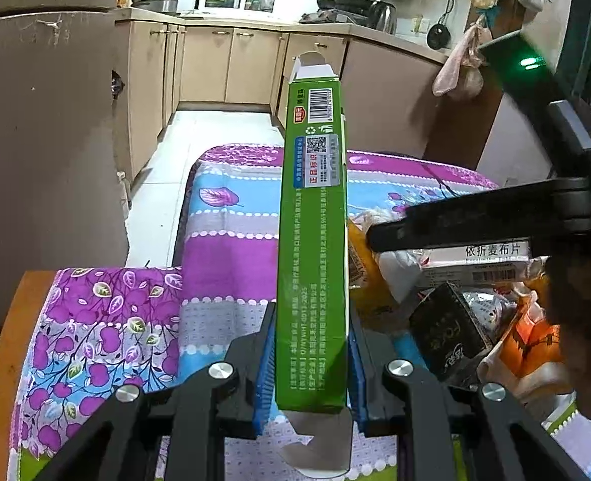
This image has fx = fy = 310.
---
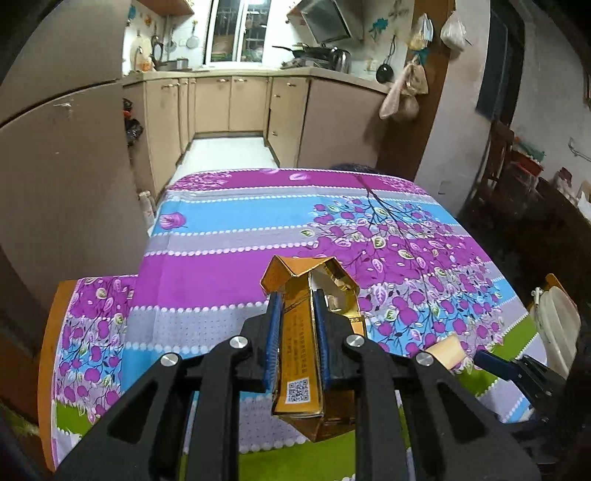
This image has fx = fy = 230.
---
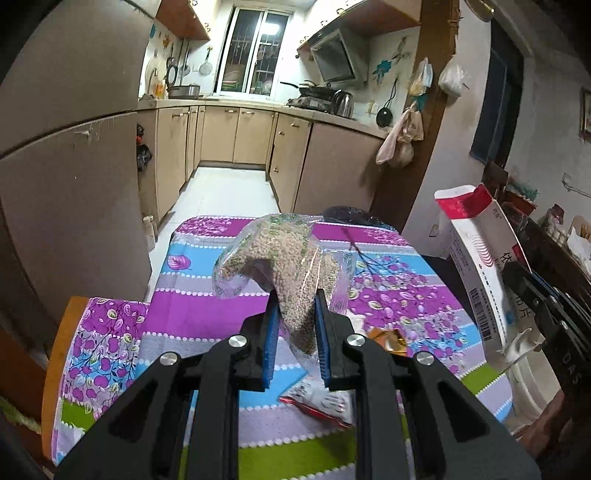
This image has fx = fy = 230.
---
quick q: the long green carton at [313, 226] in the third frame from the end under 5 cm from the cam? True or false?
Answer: False.
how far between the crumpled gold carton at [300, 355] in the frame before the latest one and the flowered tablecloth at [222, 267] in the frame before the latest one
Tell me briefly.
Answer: Straight line: 18.2 cm.
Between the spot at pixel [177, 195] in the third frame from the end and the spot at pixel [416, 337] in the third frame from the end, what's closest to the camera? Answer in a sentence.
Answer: The spot at pixel [416, 337] in the third frame from the end is nearer the lens.
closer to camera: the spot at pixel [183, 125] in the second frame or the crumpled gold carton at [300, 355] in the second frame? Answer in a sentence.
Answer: The crumpled gold carton at [300, 355] in the second frame sits closer.
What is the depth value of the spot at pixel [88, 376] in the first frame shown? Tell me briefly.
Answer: 19.9 cm, roughly.
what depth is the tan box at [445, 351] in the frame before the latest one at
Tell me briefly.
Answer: About 16.2 cm from the camera.
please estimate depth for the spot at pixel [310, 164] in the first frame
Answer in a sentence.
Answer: It's roughly 12.1 cm from the lens.
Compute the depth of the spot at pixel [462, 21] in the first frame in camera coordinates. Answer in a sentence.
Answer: The depth is 98.2 cm.
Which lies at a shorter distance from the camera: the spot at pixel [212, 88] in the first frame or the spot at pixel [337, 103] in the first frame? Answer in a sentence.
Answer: The spot at pixel [337, 103] in the first frame is closer.
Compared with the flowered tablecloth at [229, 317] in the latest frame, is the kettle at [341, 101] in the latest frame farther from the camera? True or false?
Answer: True.
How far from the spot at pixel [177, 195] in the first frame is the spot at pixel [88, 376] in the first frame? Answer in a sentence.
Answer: It's about 120.0 cm.
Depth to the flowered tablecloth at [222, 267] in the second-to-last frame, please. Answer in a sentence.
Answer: The camera is 24.4 cm from the flowered tablecloth at [222, 267] in the second-to-last frame.
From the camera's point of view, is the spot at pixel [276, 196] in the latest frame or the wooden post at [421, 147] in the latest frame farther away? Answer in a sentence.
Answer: It would be the spot at pixel [276, 196] in the latest frame.
